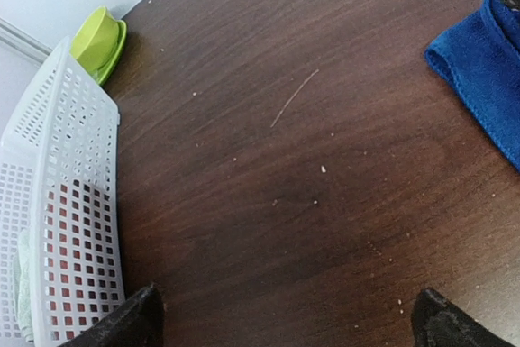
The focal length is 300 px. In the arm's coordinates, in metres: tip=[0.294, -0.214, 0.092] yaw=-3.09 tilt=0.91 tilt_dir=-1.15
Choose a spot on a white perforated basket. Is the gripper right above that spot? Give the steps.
White perforated basket: pixel (53, 185)
Going straight down, the gripper lands at: (346, 295)
Gap right in the image ≈ -0.197 m
Gap up in the image ≈ 0.063 m
Image right, in the arm's axes = (cos(yaw), sin(yaw)) = (cos(-3.09), sin(-3.09)) = (-0.999, -0.052)
Image up, in the arm's axes = (-sin(yaw), cos(yaw)) = (0.052, -0.999)
Move = gap right * image right + gap up * image up = -0.197 * (-0.999, -0.052) + 0.063 * (0.052, -0.999) = (0.200, -0.053) m
Target = tip + move = (0.294, -0.214) + (0.200, -0.053) = (0.494, -0.267) m
Length of the move = sqrt(0.200^2 + (-0.053)^2) = 0.207 m
Lined up (within 0.02 m)? 0.207 >= 0.02, so no
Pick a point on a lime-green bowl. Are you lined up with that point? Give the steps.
Lime-green bowl: pixel (95, 41)
Going straight down, the gripper lands at: (346, 295)
Gap right in the image ≈ -0.306 m
Gap up in the image ≈ 0.292 m
Image right, in the arm's axes = (cos(yaw), sin(yaw)) = (cos(-3.09), sin(-3.09)) = (-0.999, -0.052)
Image up, in the arm's axes = (-sin(yaw), cos(yaw)) = (0.052, -0.999)
Move = gap right * image right + gap up * image up = -0.306 * (-0.999, -0.052) + 0.292 * (0.052, -0.999) = (0.321, -0.276) m
Target = tip + move = (0.294, -0.214) + (0.321, -0.276) = (0.615, -0.490) m
Length of the move = sqrt(0.321^2 + (-0.276)^2) = 0.423 m
Lined up (within 0.02 m)? 0.423 >= 0.02, so no
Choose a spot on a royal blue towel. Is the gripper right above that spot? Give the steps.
Royal blue towel: pixel (494, 58)
Going straight down, the gripper lands at: (346, 295)
Gap right in the image ≈ 0.114 m
Gap up in the image ≈ 0.129 m
Image right, in the arm's axes = (cos(yaw), sin(yaw)) = (cos(-3.09), sin(-3.09)) = (-0.999, -0.052)
Image up, in the arm's axes = (-sin(yaw), cos(yaw)) = (0.052, -0.999)
Move = gap right * image right + gap up * image up = 0.114 * (-0.999, -0.052) + 0.129 * (0.052, -0.999) = (-0.107, -0.135) m
Target = tip + move = (0.294, -0.214) + (-0.107, -0.135) = (0.187, -0.349) m
Length of the move = sqrt((-0.107)^2 + (-0.135)^2) = 0.172 m
Lined up (within 0.02 m)? 0.172 >= 0.02, so no
